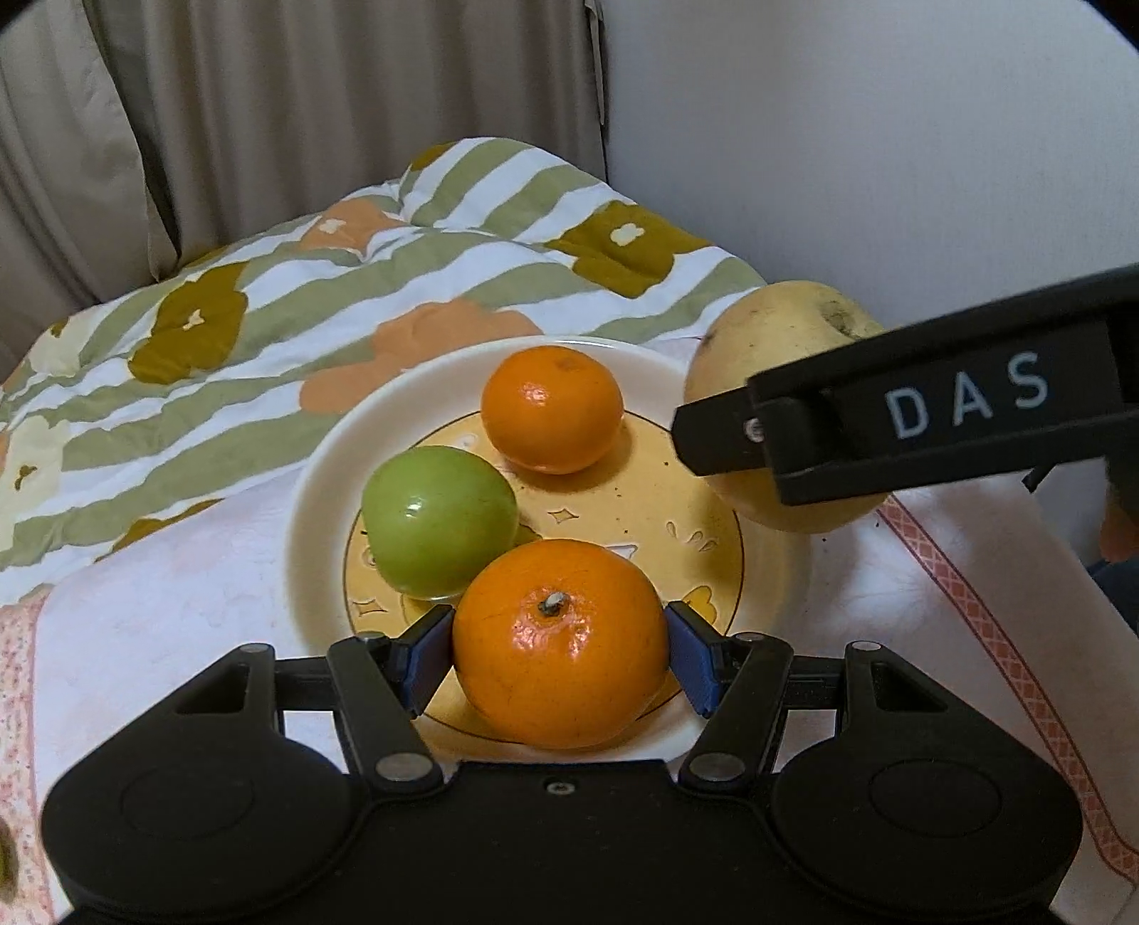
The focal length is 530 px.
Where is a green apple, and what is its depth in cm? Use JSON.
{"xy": [438, 520], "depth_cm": 16.6}
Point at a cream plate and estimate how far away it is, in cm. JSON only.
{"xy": [321, 492], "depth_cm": 20.5}
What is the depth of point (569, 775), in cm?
6.2
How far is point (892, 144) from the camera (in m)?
0.497
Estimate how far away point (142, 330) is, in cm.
69.9
